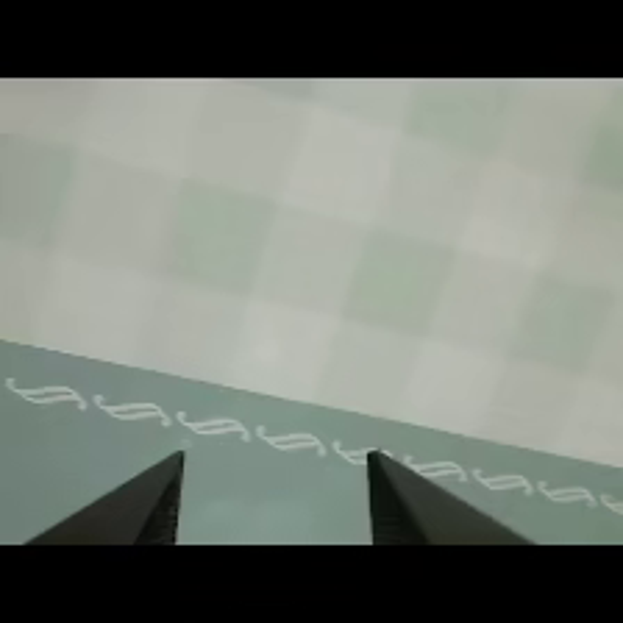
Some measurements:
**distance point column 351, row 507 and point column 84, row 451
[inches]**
approximately 4.8 in

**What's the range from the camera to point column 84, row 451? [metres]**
approximately 0.268 m

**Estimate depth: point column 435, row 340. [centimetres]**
approximately 27.8 cm

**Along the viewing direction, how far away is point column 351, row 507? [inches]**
approximately 11.5 in

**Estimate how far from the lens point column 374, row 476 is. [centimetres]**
approximately 18.7 cm

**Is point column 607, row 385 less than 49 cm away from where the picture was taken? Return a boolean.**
true

